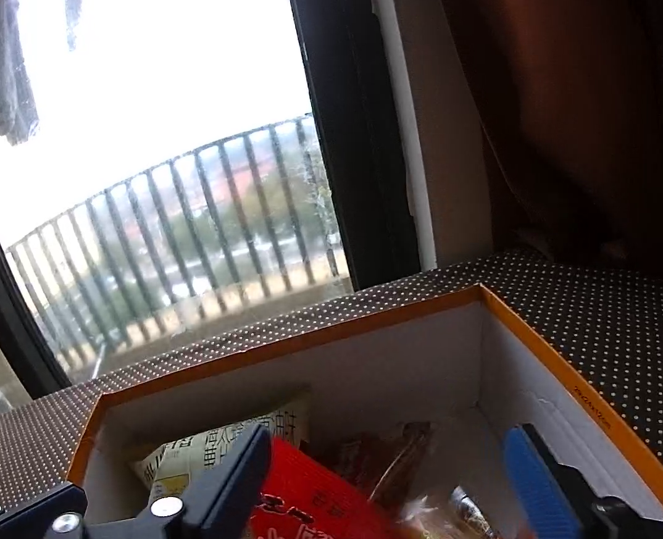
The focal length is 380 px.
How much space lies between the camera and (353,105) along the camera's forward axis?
54.7 cm

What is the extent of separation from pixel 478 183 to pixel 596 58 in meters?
0.25

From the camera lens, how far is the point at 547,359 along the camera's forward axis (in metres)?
0.17

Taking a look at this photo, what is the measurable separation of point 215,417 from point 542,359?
21.1 cm

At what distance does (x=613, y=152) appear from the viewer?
35.0cm

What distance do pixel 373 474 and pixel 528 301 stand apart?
12.25 inches

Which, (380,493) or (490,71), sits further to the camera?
(490,71)

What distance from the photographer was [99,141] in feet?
1.92

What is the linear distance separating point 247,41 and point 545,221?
1.795ft

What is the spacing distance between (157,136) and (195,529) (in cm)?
68.6

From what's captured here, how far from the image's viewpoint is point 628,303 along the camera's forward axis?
0.36 meters

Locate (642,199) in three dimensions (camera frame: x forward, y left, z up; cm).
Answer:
(36.3, -38.3, 11.1)

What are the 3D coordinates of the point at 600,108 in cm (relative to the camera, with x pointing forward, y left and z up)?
(32.8, -28.8, 20.1)

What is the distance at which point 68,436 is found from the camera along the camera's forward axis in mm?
385

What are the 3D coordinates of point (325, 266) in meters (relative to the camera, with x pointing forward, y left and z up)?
(0.735, 0.011, 0.006)

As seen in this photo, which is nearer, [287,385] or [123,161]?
[287,385]

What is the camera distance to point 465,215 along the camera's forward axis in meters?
0.52

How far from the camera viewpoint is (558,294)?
416 mm

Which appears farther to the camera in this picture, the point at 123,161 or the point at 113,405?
the point at 123,161

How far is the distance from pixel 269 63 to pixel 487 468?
0.65 metres

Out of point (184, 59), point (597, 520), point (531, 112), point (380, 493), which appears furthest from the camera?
point (184, 59)

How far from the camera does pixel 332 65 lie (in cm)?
52.2

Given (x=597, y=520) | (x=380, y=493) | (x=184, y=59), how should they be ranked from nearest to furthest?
(x=597, y=520), (x=380, y=493), (x=184, y=59)
